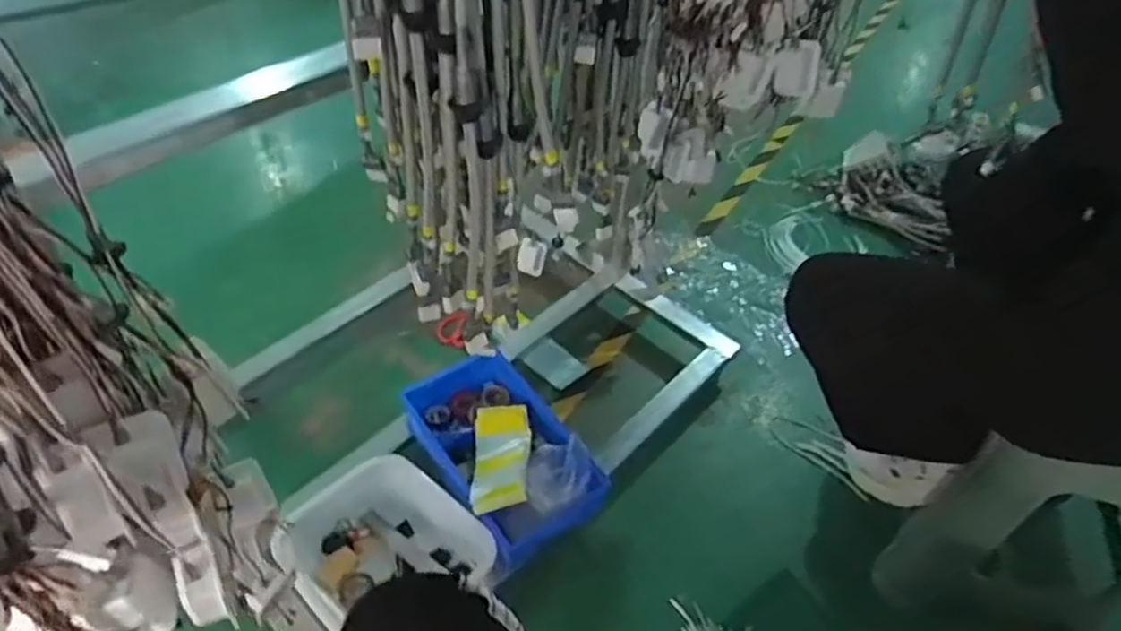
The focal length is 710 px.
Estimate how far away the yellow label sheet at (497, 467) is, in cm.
116.5
